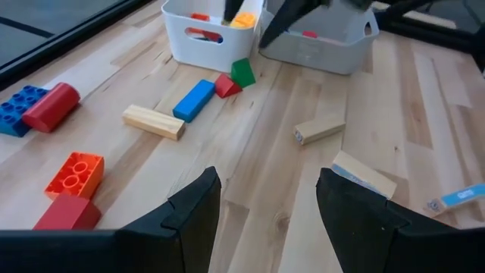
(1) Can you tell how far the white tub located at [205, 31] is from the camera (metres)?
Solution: I'd estimate 0.372 m.
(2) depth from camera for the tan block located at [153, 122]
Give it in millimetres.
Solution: 303 mm.
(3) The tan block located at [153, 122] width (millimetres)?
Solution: Maybe 27 mm.
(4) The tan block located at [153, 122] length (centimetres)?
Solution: That's around 8.0 cm.
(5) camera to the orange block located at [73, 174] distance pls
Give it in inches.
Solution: It's about 9.7 in away.
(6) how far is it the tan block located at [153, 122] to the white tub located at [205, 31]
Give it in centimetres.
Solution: That's roughly 16.8 cm.
